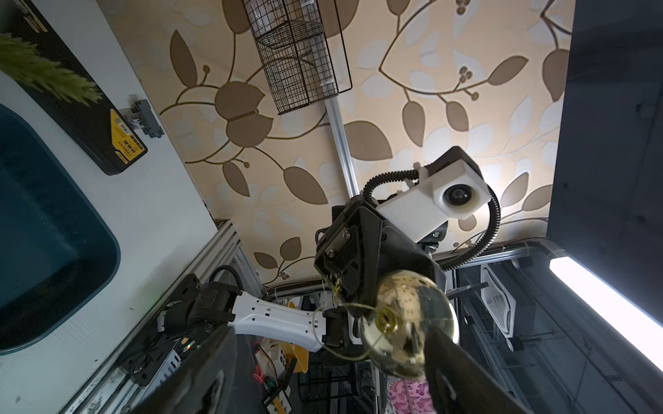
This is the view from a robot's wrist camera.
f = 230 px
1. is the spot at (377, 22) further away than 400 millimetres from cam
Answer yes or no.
yes
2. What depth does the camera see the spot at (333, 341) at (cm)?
about 47.9 centimetres
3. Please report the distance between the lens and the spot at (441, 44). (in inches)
about 20.1 inches
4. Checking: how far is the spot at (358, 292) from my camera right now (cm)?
about 15.0 centimetres
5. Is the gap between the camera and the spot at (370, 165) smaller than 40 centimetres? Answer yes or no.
no
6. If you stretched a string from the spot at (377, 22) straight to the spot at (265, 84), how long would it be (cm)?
about 28.7 centimetres
